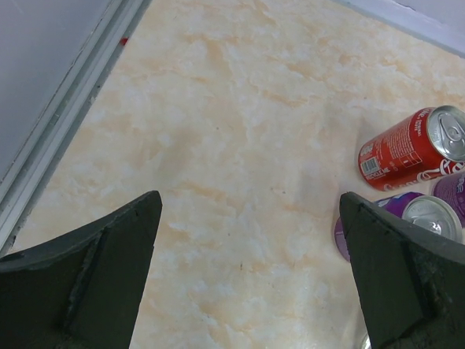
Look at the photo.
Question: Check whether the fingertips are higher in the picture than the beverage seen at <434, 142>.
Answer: No.

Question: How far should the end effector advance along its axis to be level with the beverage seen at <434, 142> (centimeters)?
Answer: Approximately 10.3 cm.

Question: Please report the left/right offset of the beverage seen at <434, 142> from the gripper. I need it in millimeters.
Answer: About 160 mm to the right.

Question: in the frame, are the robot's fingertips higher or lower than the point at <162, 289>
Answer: The robot's fingertips are higher in the frame.

